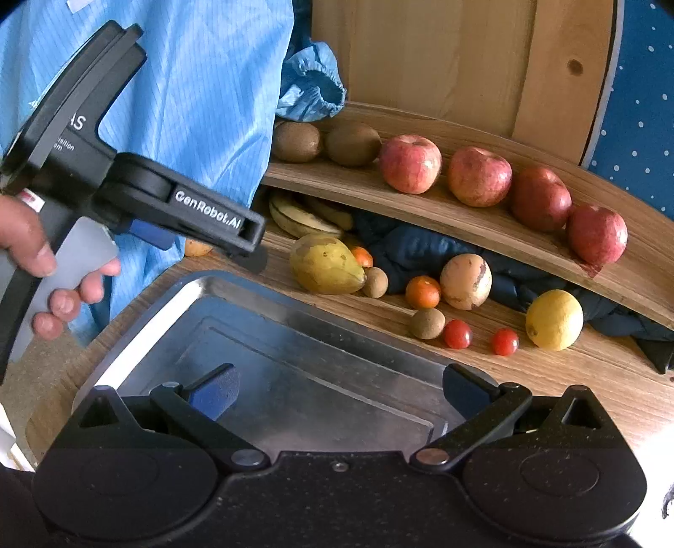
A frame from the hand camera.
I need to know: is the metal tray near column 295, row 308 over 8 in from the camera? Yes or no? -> yes
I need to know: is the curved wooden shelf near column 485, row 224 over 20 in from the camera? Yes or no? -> no
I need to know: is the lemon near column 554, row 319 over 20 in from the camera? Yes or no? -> no
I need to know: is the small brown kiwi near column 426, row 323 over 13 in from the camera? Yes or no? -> no
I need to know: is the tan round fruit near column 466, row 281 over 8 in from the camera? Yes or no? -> yes
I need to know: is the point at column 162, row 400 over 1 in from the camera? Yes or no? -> yes
